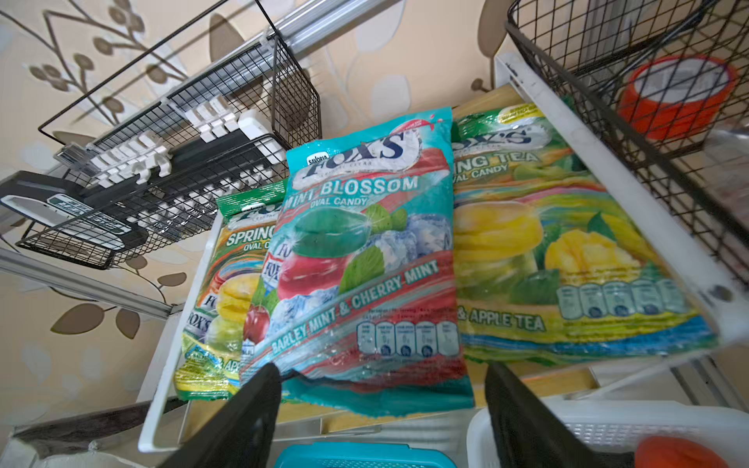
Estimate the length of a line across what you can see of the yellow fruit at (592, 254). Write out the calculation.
Actual size ≈ 2.0 cm
Edge pixels: (592, 232), (592, 282)
Apparent size = 282 - 232 = 50 px
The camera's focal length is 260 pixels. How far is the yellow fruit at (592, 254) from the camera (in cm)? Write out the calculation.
Distance from the camera = focal length × actual size / apparent size = 260 × 2.0 / 50 = 10.4 cm
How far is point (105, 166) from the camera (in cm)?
26.8
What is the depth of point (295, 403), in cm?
15.4
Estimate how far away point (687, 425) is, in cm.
24.2
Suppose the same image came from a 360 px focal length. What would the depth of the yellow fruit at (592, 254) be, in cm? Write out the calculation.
Distance from the camera = focal length × actual size / apparent size = 360 × 2.0 / 50 = 14.4 cm
